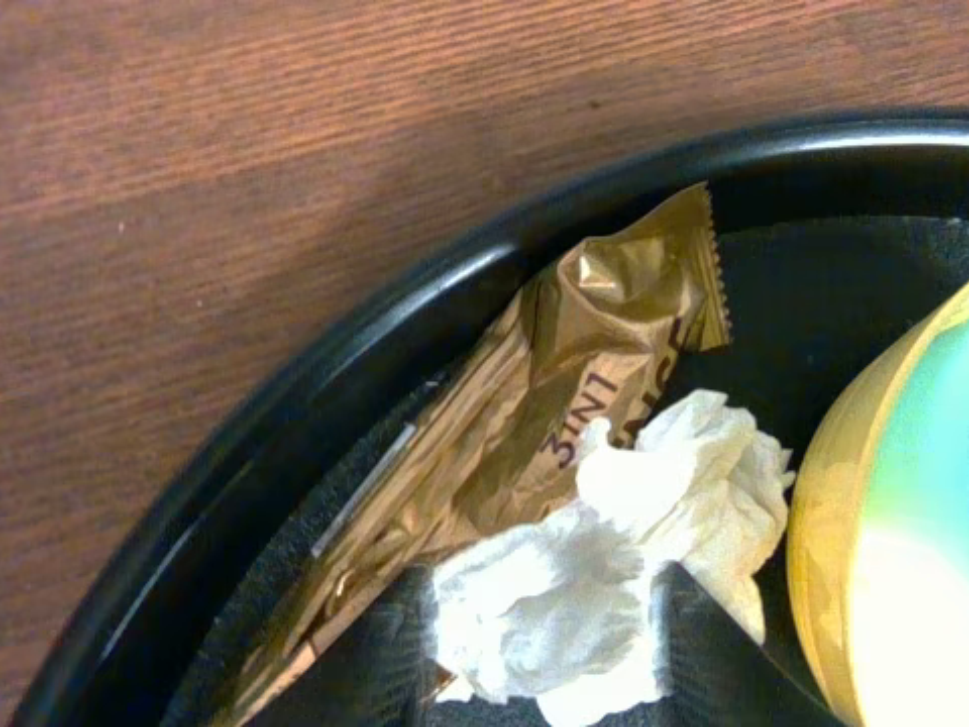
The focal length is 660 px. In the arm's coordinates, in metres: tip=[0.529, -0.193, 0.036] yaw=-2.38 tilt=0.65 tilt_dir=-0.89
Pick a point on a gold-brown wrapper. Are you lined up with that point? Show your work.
Gold-brown wrapper: at (620, 305)
Spot straight below the gripper: (540, 589)
Gap right in the image ~ 0.014 m
Gap up in the image ~ 0.048 m
Image right, in the arm's axes = (cos(yaw), sin(yaw)) = (cos(-2.38), sin(-2.38)) = (-0.724, -0.690)
Image up, in the arm's axes = (-sin(yaw), cos(yaw)) = (0.690, -0.724)
Move = gap right * image right + gap up * image up = 0.014 * (-0.724, -0.690) + 0.048 * (0.690, -0.724) = (0.023, -0.044) m
New position = tip + move = (0.529, -0.193) + (0.023, -0.044) = (0.552, -0.237) m
Distance to move = sqrt(0.023**2 + (-0.044)**2) = 0.050 m
Lined up (within 0.02 m)? 0.050 >= 0.02, so no
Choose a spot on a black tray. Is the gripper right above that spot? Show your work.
Black tray: at (873, 202)
Spot straight below the gripper: (540, 589)
Gap right in the image ~ 0.075 m
Gap up in the image ~ 0.078 m
Image right, in the arm's axes = (cos(yaw), sin(yaw)) = (cos(-2.38), sin(-2.38)) = (-0.724, -0.690)
Image up, in the arm's axes = (-sin(yaw), cos(yaw)) = (0.690, -0.724)
Move = gap right * image right + gap up * image up = 0.075 * (-0.724, -0.690) + 0.078 * (0.690, -0.724) = (0.000, -0.108) m
New position = tip + move = (0.529, -0.193) + (0.000, -0.108) = (0.529, -0.301) m
Distance to move = sqrt(0.000**2 + (-0.108)**2) = 0.108 m
Lined up (within 0.02 m)? 0.108 >= 0.02, so no
